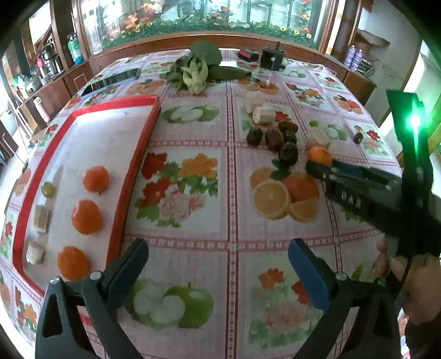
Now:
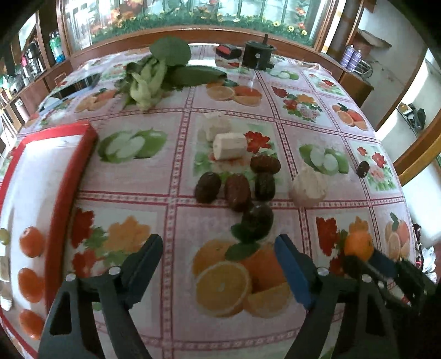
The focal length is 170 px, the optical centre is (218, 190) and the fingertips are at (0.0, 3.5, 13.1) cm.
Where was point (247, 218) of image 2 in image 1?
[282, 150]
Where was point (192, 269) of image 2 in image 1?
[250, 184]
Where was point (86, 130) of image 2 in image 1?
[155, 101]
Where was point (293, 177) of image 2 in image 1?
[306, 137]
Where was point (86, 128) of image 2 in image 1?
[155, 100]
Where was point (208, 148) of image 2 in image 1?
[249, 117]
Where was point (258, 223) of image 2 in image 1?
[291, 154]
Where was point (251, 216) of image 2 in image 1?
[286, 149]
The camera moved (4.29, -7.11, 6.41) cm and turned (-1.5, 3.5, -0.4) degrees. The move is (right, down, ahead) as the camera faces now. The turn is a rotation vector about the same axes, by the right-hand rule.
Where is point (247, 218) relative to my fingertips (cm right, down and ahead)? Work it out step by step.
Same point in image 1: (282, 150)
Lens distortion: small
With the camera's turn undone = (282, 150) rotated by (1.5, -3.5, 0.4) degrees = (271, 147)
Shift in y = 147 - 218 = -71 px
Pixels from centre = 147 - 190 = -43 px
Depth = (focal length * move down - pixels from centre * move ahead) / shift = (170 * (-7.11) - (-43) * 6.41) / (-71) = (-1208.7 - (-275.63)) / (-71) = -933.07 / (-71) = 13.1 cm
Right of the camera = (x - centre x) * depth / focal length = (247 - 218) * 13.1 / 170 = 2.2 cm
Down from the camera = (y - centre y) * depth / focal length = (218 - 190) * 13.1 / 170 = 2.2 cm
Offset = (right, down, depth) - fingertips = (2.2, 2.2, 13.1) - (0.0, 3.5, 13.1) = (2.2, -1.3, 0.0) cm
Would the fingertips close on that exact spot? maybe
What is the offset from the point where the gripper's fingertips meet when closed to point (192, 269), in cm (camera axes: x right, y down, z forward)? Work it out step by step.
Same point in image 1: (250, 184)
Lens distortion: too large to triangulate
Estimated depth ~ 11.9 cm
Right of the camera ~ -1.9 cm
Down from the camera ~ 6.1 cm
Offset = (right, down, depth) - fingertips = (-1.9, 6.1, 11.9) - (0.0, 3.5, 13.1) = (-1.9, 2.6, -1.2) cm
Would the fingertips close on that exact spot? no
